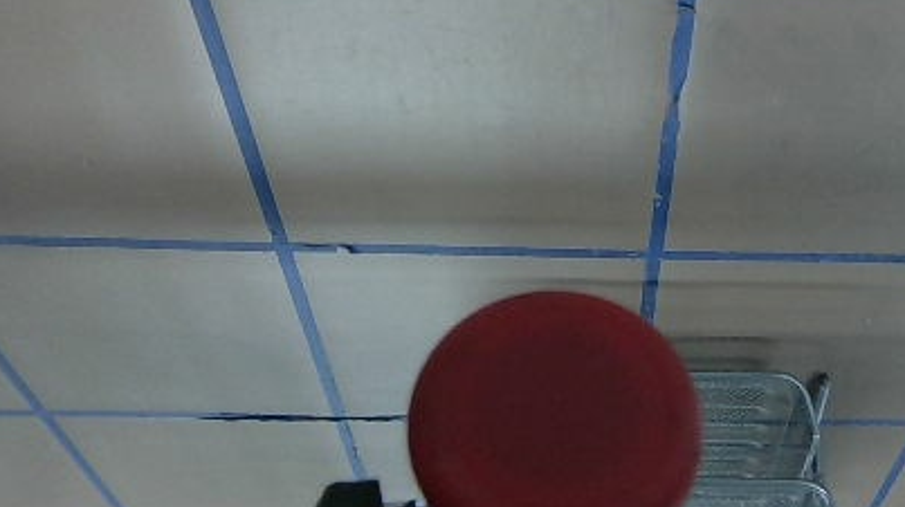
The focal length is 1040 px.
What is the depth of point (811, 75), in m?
0.552
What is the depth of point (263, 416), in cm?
84.5
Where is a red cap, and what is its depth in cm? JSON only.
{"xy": [555, 429], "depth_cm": 13.4}
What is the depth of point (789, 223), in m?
0.650
